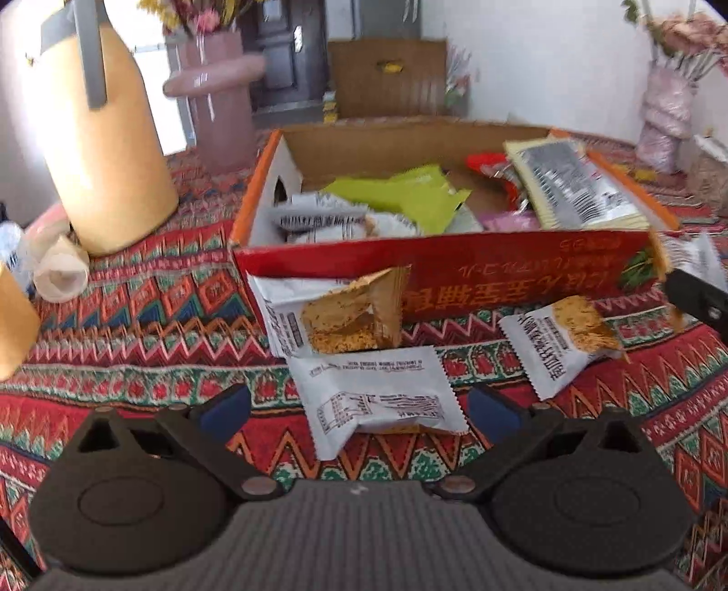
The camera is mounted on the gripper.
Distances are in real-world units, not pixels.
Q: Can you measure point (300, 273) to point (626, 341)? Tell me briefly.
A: Best guess: 22.8 cm.
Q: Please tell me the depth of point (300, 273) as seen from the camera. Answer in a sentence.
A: I'd say 16.9 cm.
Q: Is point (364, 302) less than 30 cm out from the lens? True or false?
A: true
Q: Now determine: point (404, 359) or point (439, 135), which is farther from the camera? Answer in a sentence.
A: Point (439, 135) is more distant.
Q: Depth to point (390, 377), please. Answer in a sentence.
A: I'd estimate 17.9 cm.
